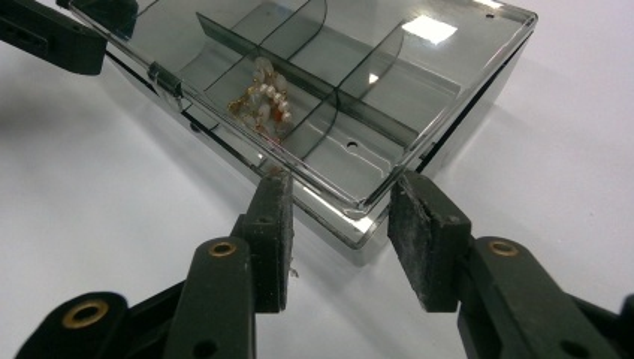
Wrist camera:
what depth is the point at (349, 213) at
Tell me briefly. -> 10.5 cm, roughly.
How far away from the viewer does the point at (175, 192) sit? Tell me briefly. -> About 18.0 cm from the camera.
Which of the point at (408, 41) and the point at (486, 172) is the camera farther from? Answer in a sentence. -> The point at (408, 41) is further.
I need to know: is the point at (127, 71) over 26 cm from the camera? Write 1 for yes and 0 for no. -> 0
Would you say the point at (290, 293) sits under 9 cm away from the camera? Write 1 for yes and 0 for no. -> 0
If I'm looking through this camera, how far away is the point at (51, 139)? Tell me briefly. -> Around 21.4 cm.
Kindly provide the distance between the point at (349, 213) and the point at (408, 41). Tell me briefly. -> Looks like 13.4 cm.
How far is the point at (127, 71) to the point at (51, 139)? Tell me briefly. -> About 9.9 cm.
